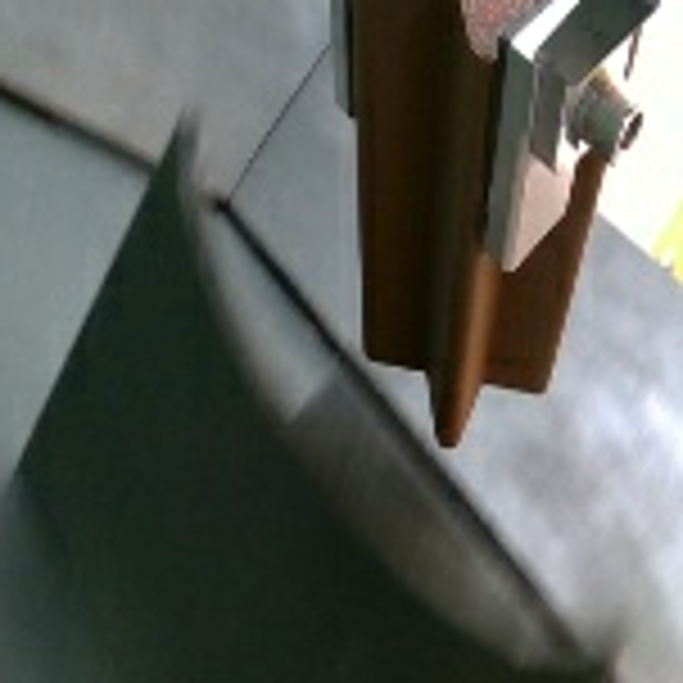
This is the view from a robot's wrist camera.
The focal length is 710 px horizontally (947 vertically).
Point [219, 477] lies at roughly 13.9 centimetres from the camera.
In the real scene, point [11, 192] and point [612, 6] are separated by 24.8 centimetres, point to point.
The offset in depth of point [671, 635] relative to point [418, 165] is 17.4 centimetres.
Point [391, 649] has a depth from the camera of 11.5 centimetres.
The estimated depth of point [11, 192] from the camera is 28.3 centimetres.
The distance of point [391, 649] from point [219, 477] is about 4.3 centimetres.
In this image, the depth of point [24, 201] is roughly 28.5 centimetres.
The distance between the camera and point [612, 6] comes out to 10.1 centimetres.
